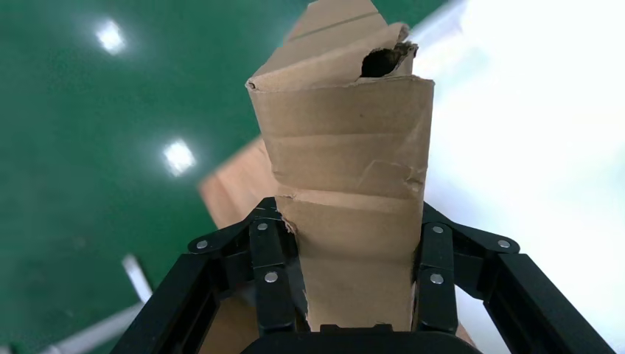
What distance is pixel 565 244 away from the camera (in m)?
0.472

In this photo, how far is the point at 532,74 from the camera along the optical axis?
1.468ft

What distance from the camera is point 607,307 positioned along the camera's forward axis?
1.535 ft

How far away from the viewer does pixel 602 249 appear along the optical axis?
18.09 inches

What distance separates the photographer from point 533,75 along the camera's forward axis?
44.7cm

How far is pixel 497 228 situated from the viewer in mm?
489

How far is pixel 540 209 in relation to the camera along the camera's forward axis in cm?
47.2

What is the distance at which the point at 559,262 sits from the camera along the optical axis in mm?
478
